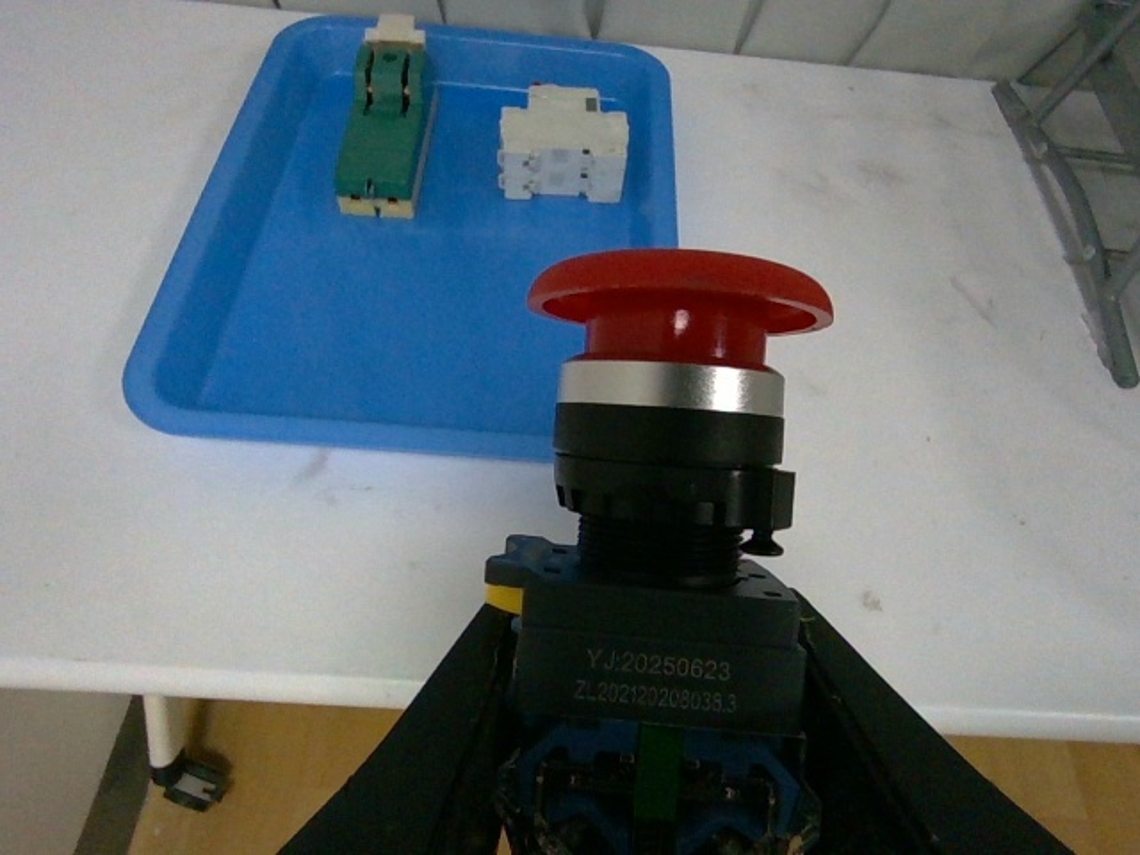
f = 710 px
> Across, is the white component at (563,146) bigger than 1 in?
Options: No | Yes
Yes
